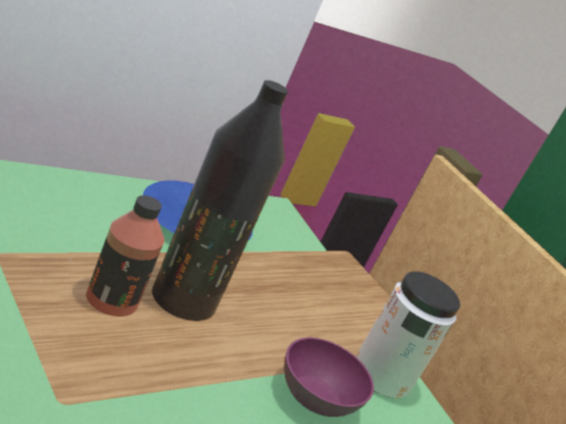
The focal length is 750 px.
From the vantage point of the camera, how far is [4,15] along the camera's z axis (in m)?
1.134

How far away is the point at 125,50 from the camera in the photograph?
1246 millimetres

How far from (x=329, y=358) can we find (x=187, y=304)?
19.0cm

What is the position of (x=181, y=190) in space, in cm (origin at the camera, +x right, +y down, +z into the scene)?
(-16.1, -3.4, 118.8)

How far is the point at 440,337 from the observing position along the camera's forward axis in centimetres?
92.4

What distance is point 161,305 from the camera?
936mm

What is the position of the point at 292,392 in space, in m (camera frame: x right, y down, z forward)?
(0.011, 0.209, 0.867)

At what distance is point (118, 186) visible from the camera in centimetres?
115.0

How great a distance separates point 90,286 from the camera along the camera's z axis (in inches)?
35.03

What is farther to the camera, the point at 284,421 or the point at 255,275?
the point at 255,275

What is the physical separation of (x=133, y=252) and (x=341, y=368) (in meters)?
0.299

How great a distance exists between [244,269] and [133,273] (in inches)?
10.19

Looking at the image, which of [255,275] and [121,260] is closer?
[121,260]

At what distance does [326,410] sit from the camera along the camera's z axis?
0.848 meters

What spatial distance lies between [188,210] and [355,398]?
30.4 cm

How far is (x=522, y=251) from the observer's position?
1.267 meters

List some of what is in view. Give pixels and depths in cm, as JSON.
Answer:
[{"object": "bowl", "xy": [326, 377], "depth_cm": 93.6}, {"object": "jar", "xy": [408, 333], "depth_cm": 91.5}, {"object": "bottle", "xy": [127, 259], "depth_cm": 85.0}]
